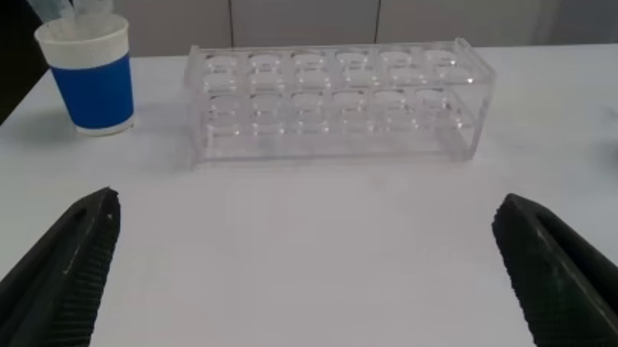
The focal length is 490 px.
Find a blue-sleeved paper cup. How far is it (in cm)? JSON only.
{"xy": [89, 61], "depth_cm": 40.9}
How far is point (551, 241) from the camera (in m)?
0.097
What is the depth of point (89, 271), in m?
0.099
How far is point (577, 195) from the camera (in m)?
0.373
